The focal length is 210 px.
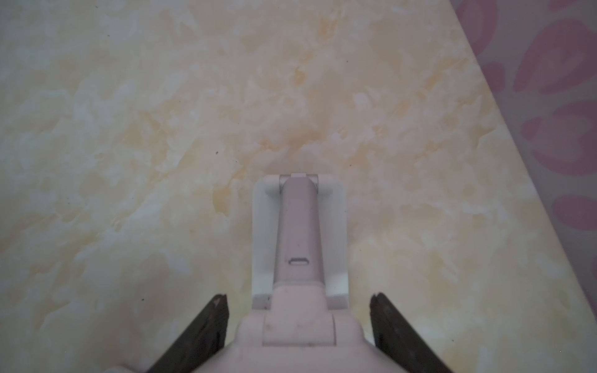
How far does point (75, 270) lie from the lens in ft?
0.496

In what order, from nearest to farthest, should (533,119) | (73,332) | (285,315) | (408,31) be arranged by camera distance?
(285,315), (73,332), (408,31), (533,119)

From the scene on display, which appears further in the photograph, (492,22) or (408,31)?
(492,22)

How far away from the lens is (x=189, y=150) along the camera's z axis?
0.164 m

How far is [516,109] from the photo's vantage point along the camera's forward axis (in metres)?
0.215

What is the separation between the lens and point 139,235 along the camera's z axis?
0.155m

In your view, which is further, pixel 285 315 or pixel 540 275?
pixel 540 275

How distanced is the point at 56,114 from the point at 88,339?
16.2 cm

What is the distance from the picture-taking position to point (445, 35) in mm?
183

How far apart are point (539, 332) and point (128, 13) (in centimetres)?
40.5

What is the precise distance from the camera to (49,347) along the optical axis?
14.5 cm

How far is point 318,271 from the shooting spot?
0.086m

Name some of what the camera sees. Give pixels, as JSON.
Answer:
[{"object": "white stand", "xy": [300, 232]}]

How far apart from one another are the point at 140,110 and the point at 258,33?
0.114m

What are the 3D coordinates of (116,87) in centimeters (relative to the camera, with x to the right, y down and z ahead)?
(-14.6, -7.6, 16.9)

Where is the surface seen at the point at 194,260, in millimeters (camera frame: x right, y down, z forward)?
(-75, 51, 154)

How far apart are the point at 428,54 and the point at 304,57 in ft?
0.352

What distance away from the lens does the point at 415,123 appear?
0.172m
